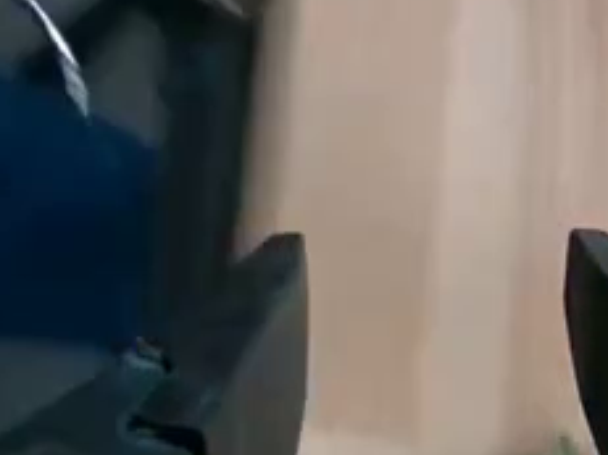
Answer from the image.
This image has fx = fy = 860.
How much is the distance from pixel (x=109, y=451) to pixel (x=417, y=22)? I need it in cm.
~19.5 cm.
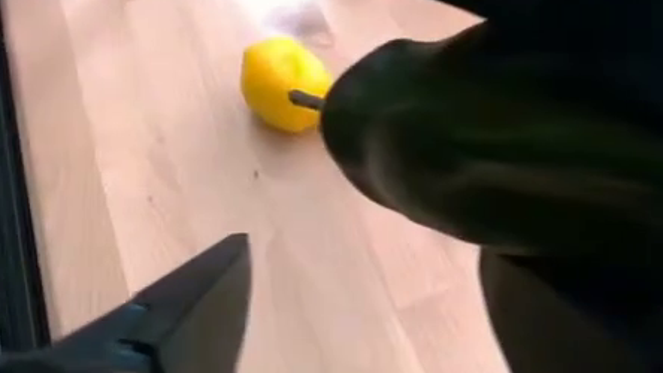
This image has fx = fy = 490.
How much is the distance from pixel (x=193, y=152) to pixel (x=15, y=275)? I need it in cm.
~13.8 cm.
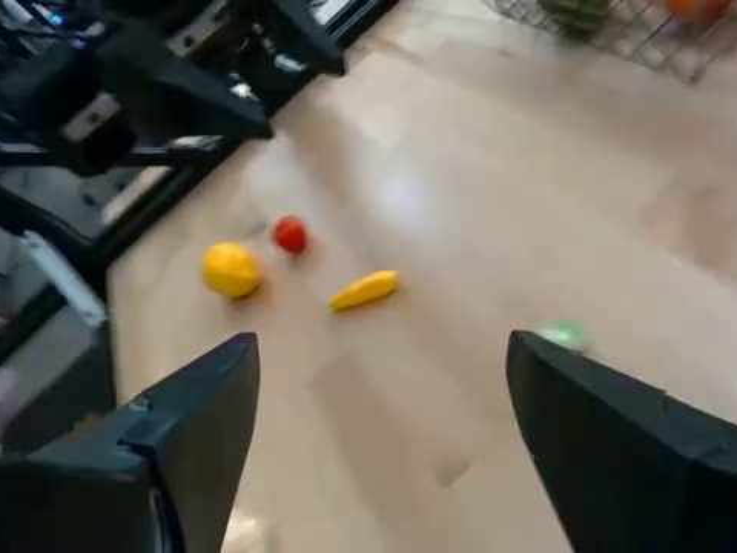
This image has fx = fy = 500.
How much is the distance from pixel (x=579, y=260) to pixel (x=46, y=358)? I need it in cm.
~69.9 cm.
